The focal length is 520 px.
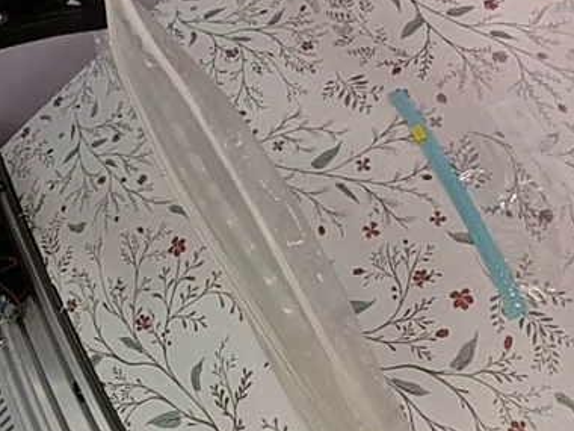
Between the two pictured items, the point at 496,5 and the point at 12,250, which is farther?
the point at 12,250

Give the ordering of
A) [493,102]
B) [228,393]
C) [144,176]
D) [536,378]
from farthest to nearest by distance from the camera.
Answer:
[144,176] → [493,102] → [228,393] → [536,378]

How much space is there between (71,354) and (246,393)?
0.188m

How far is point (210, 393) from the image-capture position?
0.393m

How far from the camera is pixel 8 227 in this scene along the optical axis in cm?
55.4

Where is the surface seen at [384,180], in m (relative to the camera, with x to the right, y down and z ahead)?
(0.082, -0.029, 0.430)

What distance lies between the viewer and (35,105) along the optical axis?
701mm

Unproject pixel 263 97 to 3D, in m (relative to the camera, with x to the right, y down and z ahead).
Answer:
(-0.023, -0.120, 0.519)

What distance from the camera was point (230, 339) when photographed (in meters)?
0.410

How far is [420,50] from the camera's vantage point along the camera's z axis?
47.8 centimetres

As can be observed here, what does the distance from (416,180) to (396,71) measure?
0.398 ft

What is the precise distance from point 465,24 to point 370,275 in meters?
0.274

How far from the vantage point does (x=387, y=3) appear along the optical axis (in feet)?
1.712

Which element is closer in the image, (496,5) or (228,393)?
(228,393)

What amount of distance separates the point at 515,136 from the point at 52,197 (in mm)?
497

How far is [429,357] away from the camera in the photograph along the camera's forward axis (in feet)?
1.162

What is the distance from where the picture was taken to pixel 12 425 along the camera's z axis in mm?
435

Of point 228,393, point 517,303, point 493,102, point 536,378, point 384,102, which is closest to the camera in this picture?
point 536,378

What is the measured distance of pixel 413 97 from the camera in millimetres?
458

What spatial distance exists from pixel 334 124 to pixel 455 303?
200 mm

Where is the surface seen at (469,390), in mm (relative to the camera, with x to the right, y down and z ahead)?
(130, 122, 334)

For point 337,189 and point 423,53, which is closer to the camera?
point 337,189

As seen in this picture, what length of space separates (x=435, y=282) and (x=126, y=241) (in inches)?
11.63
